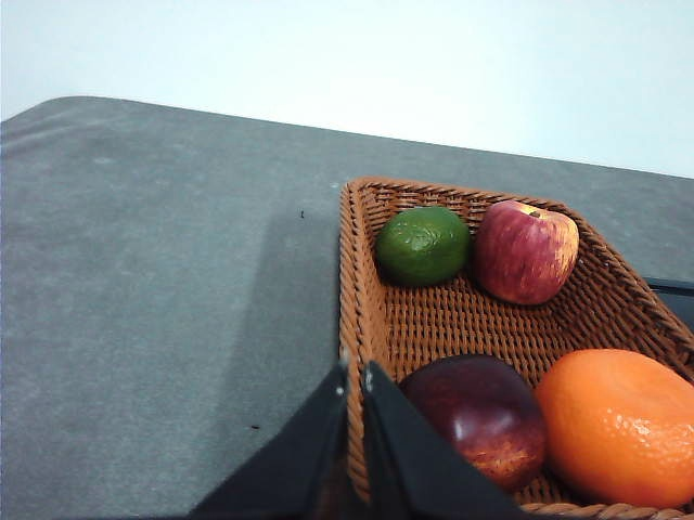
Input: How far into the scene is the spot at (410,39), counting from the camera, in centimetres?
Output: Its depth is about 65.4 centimetres.
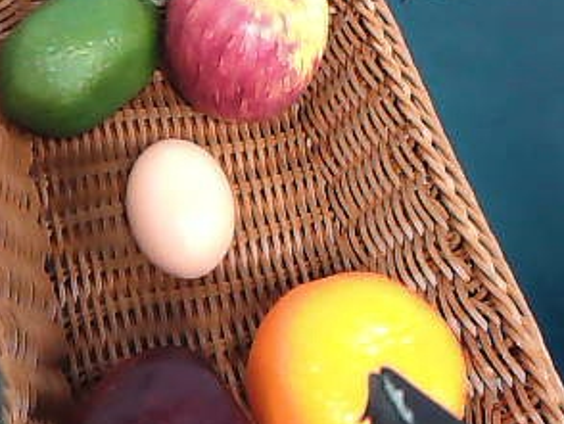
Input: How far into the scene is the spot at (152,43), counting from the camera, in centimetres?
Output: Its depth is about 37.0 centimetres.
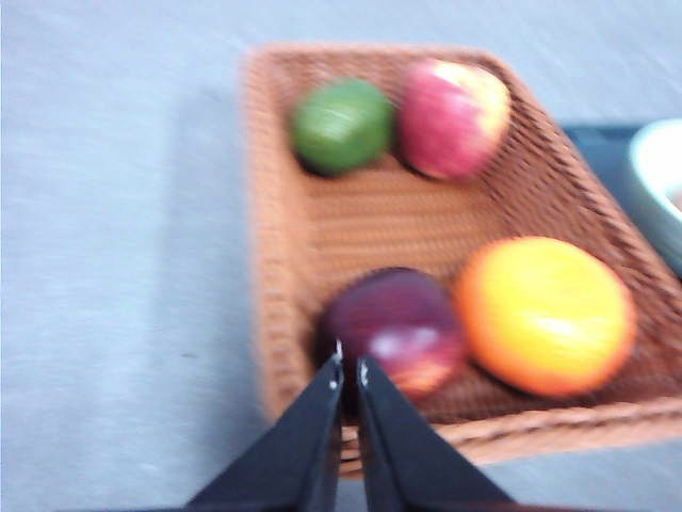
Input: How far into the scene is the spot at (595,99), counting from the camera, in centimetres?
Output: Its depth is about 48.0 centimetres.
